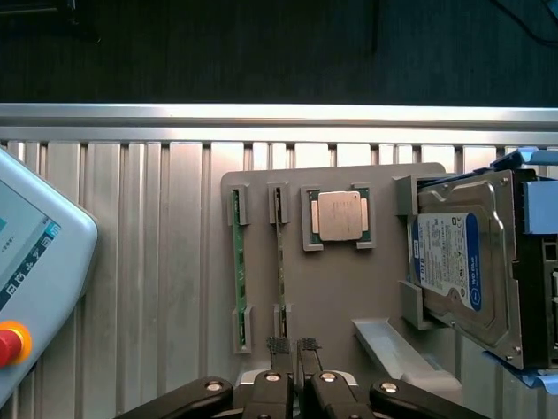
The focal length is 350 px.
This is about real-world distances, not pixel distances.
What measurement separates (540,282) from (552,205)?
38 millimetres

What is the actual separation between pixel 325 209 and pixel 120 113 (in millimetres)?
216

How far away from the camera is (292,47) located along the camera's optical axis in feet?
3.965

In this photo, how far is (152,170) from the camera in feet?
1.087

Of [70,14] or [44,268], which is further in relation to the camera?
[70,14]

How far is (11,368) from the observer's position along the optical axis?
0.952 ft

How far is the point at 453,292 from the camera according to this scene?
23.4 centimetres

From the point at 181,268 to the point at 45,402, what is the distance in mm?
183

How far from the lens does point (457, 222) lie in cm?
22.5

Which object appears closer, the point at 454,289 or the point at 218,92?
the point at 454,289

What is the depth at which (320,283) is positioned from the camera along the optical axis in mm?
320

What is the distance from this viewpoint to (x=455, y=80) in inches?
47.34

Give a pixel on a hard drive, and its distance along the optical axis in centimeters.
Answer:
[450,263], 23.6 centimeters

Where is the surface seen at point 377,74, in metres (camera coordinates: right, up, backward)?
(0.338, 0.463, -1.202)

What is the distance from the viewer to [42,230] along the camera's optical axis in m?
0.292

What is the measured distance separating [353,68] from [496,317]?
1.160 meters

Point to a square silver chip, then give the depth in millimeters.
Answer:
(339,215), 308 millimeters

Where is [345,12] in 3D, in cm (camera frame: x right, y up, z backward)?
(23.2, 68.6, -121.5)
